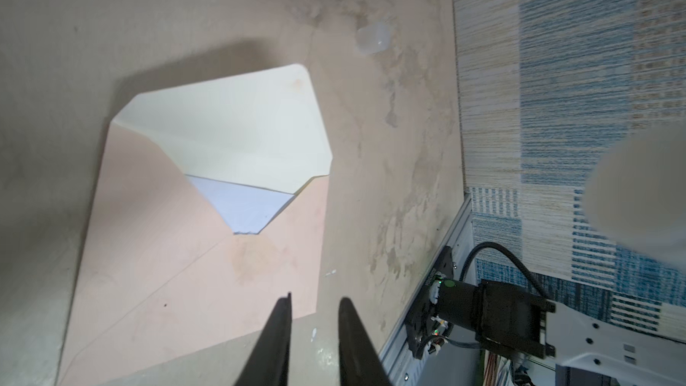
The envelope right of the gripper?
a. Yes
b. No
b
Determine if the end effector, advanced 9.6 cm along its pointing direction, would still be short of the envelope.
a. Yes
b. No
b
